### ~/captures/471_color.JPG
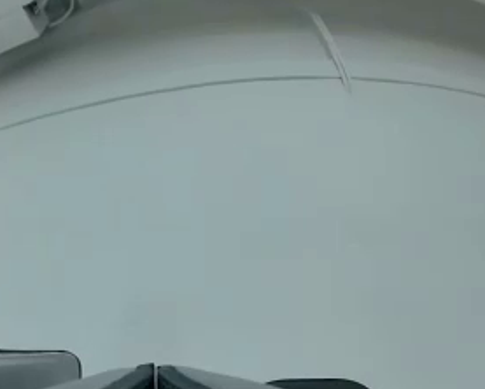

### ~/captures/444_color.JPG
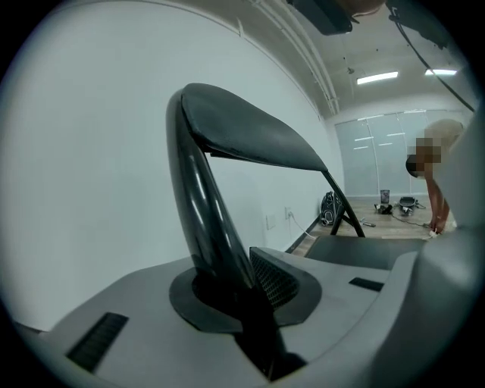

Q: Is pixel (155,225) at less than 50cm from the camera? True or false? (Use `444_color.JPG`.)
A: True
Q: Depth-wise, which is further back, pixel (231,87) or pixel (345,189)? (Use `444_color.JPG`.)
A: Pixel (345,189)
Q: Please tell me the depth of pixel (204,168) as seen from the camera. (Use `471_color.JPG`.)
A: About 89.8cm
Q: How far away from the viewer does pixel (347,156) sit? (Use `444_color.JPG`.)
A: About 246.7cm
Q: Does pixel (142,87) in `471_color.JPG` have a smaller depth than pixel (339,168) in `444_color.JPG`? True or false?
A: True
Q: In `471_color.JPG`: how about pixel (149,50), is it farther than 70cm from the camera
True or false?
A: True
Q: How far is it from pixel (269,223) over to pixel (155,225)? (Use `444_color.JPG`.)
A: About 50.2cm
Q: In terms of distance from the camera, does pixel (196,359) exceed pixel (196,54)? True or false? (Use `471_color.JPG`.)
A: False
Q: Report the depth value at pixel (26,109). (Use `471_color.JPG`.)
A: About 106.8cm
